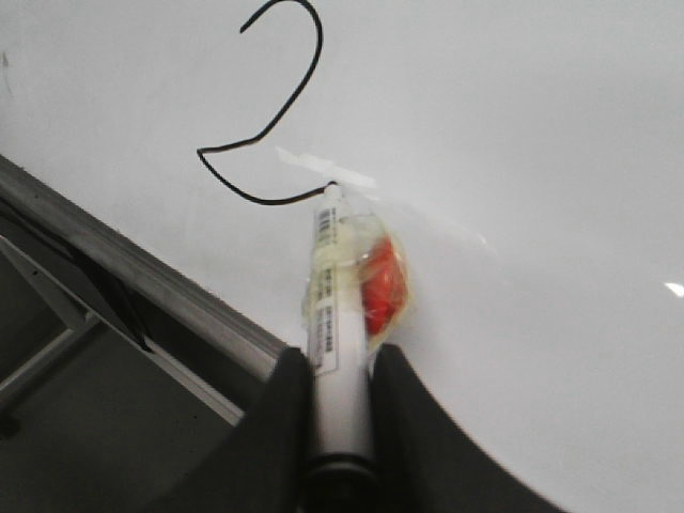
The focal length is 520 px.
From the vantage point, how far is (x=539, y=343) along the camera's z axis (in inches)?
6.74

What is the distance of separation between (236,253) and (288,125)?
6.2cm

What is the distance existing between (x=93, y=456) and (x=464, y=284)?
3.774 feet

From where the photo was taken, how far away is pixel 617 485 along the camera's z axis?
0.534ft

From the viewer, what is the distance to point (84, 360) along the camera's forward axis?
1.248 m

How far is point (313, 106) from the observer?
211 mm

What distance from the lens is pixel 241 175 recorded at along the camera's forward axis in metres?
0.232

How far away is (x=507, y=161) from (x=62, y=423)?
4.132 ft

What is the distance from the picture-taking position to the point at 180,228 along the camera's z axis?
25.3 cm

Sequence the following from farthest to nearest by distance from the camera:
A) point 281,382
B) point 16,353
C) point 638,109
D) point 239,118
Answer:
point 16,353 → point 239,118 → point 638,109 → point 281,382

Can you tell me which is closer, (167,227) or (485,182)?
(485,182)

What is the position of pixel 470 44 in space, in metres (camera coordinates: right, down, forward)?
(0.042, -0.067, 0.176)

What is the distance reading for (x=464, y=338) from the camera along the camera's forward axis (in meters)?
0.183

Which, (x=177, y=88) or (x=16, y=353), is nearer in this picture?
(x=177, y=88)

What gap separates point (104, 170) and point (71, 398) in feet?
3.623

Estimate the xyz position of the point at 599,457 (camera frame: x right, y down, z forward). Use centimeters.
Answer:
(7.9, 6.6, 16.5)

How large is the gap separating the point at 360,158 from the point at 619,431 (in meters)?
0.125

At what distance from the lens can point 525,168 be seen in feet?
0.557

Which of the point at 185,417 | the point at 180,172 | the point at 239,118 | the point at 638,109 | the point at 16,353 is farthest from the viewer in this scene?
the point at 16,353

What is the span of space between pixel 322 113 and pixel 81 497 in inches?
44.01

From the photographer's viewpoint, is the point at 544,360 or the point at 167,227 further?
the point at 167,227

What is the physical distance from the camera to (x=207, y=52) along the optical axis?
239 millimetres

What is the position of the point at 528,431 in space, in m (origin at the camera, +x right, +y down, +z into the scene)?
(0.060, 0.062, 0.175)
